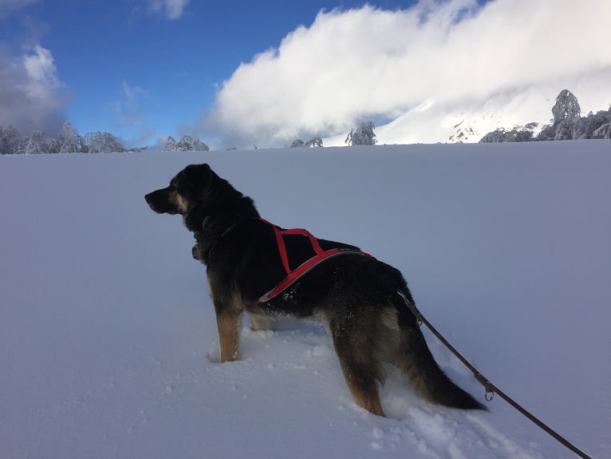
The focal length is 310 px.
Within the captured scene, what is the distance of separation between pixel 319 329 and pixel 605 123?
128ft

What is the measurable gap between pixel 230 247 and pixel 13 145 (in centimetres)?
4271

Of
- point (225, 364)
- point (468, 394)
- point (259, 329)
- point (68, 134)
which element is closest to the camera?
point (468, 394)

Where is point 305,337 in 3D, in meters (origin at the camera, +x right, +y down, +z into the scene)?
(0.00, 1.14, 3.24)

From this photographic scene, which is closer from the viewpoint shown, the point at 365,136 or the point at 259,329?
the point at 259,329

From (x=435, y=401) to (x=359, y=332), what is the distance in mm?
710

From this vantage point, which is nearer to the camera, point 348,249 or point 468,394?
point 468,394

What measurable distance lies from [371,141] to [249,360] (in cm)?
3311

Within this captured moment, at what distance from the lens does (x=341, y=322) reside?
247 cm

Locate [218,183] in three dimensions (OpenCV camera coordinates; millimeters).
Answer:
(-1019, -540, 3578)

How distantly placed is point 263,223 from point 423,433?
7.49 ft

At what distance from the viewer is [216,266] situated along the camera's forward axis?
124 inches

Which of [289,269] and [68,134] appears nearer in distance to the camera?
[289,269]

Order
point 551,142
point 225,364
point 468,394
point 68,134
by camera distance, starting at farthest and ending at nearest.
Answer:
1. point 68,134
2. point 551,142
3. point 225,364
4. point 468,394

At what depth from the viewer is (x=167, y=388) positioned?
2.37 m

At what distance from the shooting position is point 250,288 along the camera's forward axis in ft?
9.75

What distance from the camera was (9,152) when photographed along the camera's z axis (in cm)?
3197

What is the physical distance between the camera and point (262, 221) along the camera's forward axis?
338 centimetres

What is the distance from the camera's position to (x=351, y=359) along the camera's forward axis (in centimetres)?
239

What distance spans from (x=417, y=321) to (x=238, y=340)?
1.66m

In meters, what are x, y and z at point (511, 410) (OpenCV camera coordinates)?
(1.52, 1.33, 2.25)

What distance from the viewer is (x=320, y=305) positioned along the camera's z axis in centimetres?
263

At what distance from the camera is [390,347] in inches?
94.0
